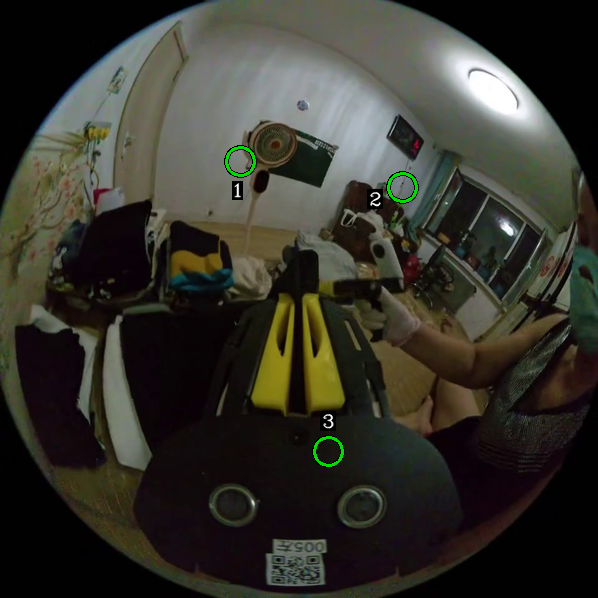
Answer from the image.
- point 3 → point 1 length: 2.9 m
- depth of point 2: 3.1 m
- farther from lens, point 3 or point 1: Point 1
